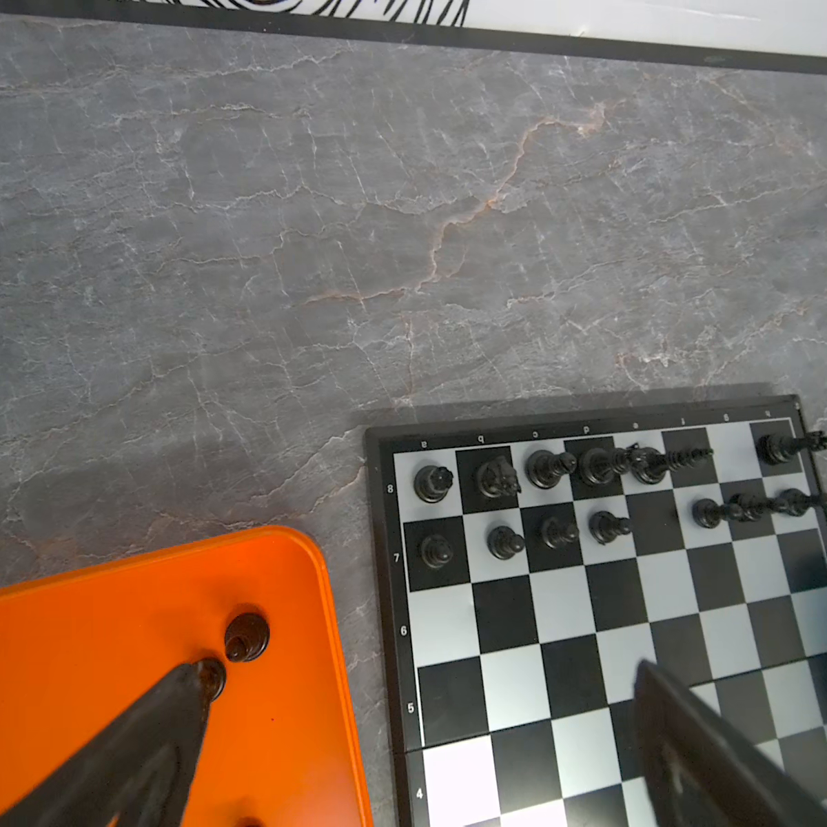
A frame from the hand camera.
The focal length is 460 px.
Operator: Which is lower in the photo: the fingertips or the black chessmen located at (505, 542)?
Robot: The fingertips
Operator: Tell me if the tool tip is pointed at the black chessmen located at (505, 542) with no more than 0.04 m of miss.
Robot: No
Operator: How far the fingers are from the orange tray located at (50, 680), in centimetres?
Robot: About 20.0 cm
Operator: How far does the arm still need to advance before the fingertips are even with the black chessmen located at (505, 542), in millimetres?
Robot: About 122 mm
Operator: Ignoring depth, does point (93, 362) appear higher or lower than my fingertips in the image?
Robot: Higher
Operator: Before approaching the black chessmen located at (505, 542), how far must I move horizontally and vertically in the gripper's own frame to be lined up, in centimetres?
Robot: Right 4.5 cm, down 6.9 cm
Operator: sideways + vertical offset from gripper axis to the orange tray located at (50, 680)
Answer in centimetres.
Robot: Left 15.9 cm, down 9.7 cm
